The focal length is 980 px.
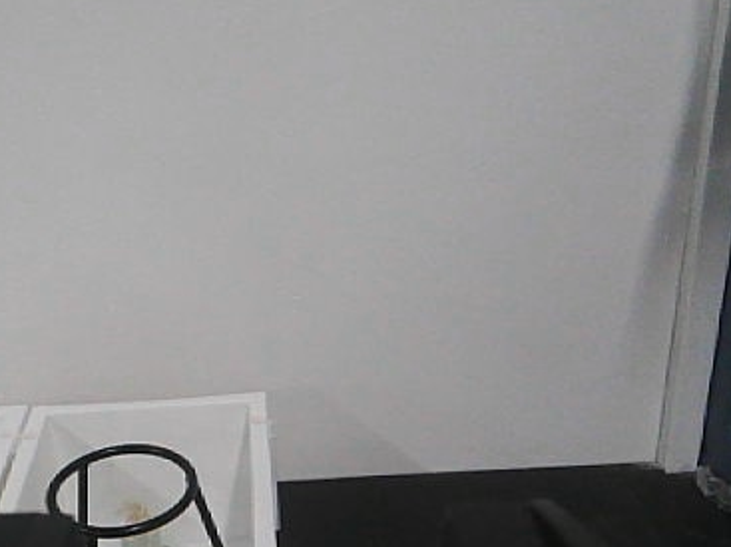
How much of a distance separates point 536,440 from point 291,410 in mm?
186

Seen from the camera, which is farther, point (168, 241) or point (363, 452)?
point (363, 452)

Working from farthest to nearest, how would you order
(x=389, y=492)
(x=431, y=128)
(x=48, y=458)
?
(x=389, y=492)
(x=431, y=128)
(x=48, y=458)

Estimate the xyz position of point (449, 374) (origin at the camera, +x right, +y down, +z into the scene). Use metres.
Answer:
(0.060, 0.075, 0.725)

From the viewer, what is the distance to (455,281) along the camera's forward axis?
0.697 metres

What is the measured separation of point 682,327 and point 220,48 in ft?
1.229

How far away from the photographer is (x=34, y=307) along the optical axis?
2.196ft

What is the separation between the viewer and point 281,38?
0.621 meters

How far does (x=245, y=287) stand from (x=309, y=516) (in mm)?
173

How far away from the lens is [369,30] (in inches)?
24.65

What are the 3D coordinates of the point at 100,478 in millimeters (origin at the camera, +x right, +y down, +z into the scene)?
(-154, 120, 558)

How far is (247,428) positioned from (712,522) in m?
0.329

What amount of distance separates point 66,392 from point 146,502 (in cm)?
15.9

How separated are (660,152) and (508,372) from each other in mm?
184

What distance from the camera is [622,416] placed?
0.754m

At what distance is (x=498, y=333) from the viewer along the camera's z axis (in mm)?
716

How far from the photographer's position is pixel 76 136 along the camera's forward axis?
0.628 meters

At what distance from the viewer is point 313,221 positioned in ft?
2.193

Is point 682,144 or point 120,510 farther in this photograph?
point 682,144

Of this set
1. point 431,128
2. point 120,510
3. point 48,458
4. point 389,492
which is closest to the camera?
point 120,510

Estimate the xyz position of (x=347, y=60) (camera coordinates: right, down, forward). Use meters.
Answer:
(-0.012, -0.135, 0.631)

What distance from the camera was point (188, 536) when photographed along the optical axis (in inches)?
22.48

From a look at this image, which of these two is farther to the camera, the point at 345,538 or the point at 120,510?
the point at 345,538
